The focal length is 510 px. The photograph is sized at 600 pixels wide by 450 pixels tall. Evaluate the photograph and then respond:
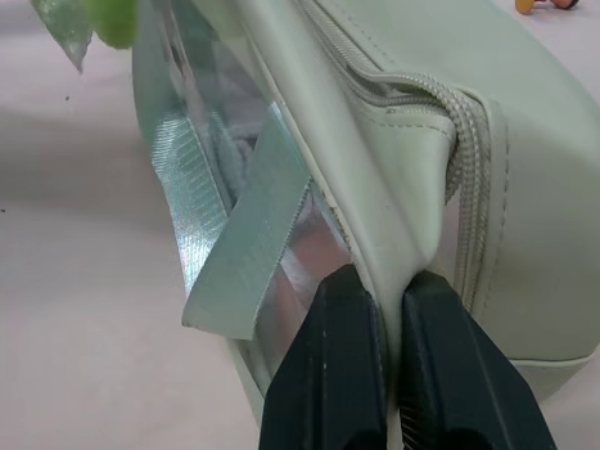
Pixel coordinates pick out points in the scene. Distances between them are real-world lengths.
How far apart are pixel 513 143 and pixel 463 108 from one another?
1.1 centimetres

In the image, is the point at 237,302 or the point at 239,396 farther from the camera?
the point at 239,396

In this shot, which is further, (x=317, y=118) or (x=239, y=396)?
(x=239, y=396)

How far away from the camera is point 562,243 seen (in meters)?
0.100

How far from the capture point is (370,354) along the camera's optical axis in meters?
0.067

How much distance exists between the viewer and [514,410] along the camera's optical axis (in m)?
0.062

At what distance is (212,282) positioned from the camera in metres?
0.140

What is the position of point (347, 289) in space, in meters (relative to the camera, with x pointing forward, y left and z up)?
(0.078, -0.007, -0.010)

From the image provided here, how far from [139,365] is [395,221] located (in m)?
0.167

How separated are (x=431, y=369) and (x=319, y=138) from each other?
0.141 ft

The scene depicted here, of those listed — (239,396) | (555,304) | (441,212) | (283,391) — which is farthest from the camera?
(239,396)

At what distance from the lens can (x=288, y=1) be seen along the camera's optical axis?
103 millimetres

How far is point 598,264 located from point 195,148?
0.152m

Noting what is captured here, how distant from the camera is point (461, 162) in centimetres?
9.1

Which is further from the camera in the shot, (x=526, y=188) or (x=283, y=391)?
(x=526, y=188)

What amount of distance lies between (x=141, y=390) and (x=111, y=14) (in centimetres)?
14.3

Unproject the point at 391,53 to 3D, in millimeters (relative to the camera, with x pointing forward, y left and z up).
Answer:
(110, -20, 38)

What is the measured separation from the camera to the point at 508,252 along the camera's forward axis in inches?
3.92

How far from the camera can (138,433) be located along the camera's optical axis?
0.196 m

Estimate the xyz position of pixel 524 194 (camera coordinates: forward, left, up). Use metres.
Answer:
(0.094, -0.043, 0.006)

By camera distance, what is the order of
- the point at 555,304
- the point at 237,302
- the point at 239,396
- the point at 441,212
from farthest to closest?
1. the point at 239,396
2. the point at 237,302
3. the point at 555,304
4. the point at 441,212

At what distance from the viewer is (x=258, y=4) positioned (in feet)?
0.336
